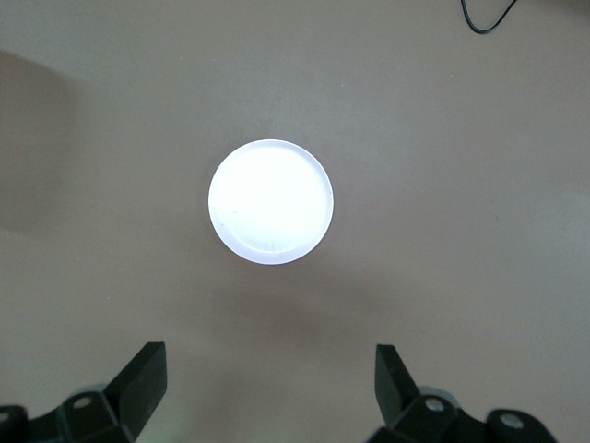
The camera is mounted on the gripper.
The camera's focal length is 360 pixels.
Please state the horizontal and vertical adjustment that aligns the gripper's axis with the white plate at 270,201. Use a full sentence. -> To line the gripper up with the white plate at 270,201 in its own frame, it should move 2.6 centimeters to the left and 4.8 centimeters up.
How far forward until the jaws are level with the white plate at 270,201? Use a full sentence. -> The gripper's remaining advance to be level with the white plate at 270,201 is 38.9 centimeters.
